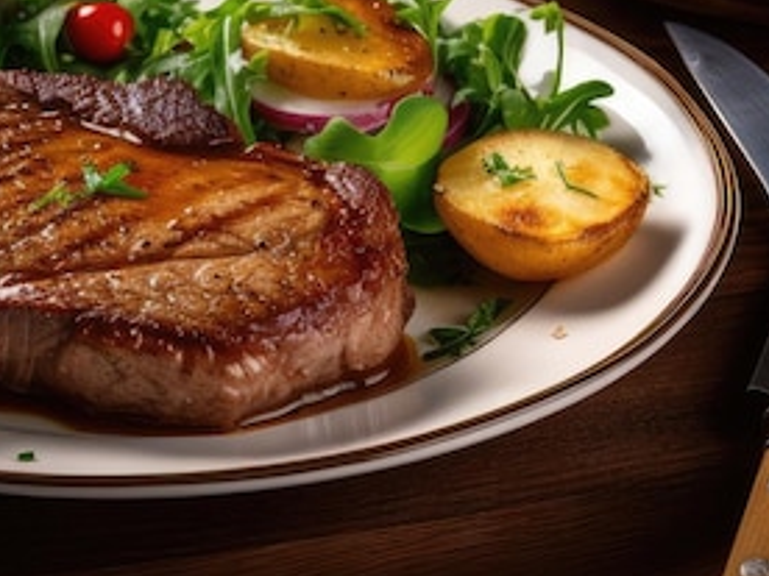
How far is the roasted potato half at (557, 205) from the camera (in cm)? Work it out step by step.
Opposite edges: (434, 195), (653, 195)
Actual size ≈ 5.7 cm
Size in pixels = 653 - 434 = 219 px
Focal length ≈ 3410 px
Depth = focal length × actual size / size in pixels = 3410 × 5.7 / 219 = 88.8 cm
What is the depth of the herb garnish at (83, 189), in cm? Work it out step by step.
Opposite edges: (34, 204), (143, 192)
Actual size ≈ 2.8 cm
Size in pixels = √((143 - 34)² + (204 - 192)²) = 110 px
Depth = focal length × actual size / size in pixels = 3410 × 2.8 / 110 = 86.8 cm
